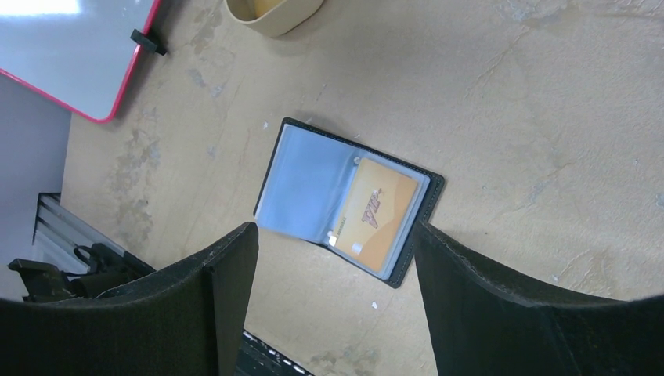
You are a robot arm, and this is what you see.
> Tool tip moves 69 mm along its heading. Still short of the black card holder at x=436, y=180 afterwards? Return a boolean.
true
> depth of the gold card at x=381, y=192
288 mm
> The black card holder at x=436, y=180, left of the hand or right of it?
right
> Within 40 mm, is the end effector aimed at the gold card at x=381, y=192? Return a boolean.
false
